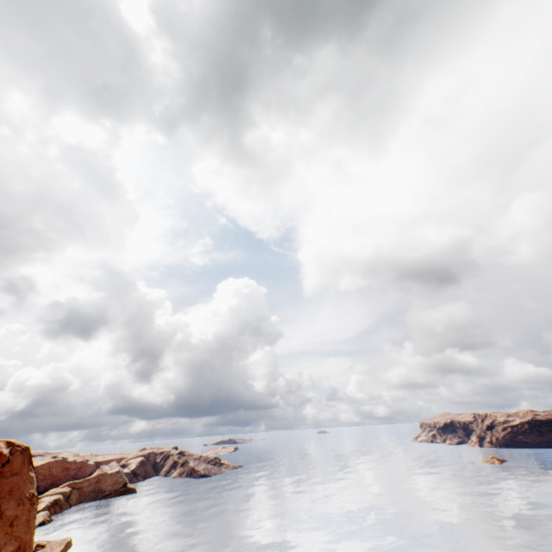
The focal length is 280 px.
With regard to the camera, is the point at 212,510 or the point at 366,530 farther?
the point at 212,510

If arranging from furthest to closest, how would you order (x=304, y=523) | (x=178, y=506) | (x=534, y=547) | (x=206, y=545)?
(x=178, y=506), (x=304, y=523), (x=206, y=545), (x=534, y=547)

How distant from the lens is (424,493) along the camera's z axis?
233ft

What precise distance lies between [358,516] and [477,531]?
854 inches

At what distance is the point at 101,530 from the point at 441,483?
3474 inches

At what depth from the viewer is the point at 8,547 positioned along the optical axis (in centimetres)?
3228

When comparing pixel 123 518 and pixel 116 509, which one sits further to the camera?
pixel 116 509

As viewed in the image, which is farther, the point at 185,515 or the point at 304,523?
the point at 185,515

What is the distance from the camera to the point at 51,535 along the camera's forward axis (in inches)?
2391

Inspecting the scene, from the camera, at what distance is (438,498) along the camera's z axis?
66.1 meters

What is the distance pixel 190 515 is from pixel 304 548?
116ft

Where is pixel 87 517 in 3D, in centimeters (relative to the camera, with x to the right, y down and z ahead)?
(-4848, 6224, 7100)

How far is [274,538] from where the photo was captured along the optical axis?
167ft

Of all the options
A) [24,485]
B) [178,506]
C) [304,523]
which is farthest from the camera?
[178,506]

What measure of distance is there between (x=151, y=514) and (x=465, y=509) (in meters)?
73.5

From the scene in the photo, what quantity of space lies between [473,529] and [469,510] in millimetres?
11207

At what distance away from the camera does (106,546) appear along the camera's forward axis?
5272 cm

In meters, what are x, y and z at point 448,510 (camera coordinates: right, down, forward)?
(36.73, 49.74, 58.62)

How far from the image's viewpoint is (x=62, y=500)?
260ft

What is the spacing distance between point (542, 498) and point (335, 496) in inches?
1826

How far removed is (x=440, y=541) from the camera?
45.4 metres

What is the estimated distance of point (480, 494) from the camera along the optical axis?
66.9 metres

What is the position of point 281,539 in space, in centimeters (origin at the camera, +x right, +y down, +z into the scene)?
(102, 4797, 5025)
